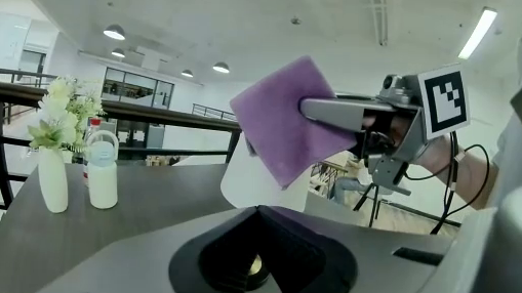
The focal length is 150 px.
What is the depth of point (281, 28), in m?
3.543
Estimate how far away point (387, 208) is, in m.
2.250
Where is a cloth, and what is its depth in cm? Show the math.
Position in the image: (288, 143)
Opposite edges: (266, 76), (318, 161)
Size in the image = sqrt((318 - 266)^2 + (161 - 76)^2) = 100 px
Real size ≈ 13.0 cm
Depth = focal length * real size / size in the image = 150 * 13.0 / 100 = 19.5 cm
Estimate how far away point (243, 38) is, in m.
4.308
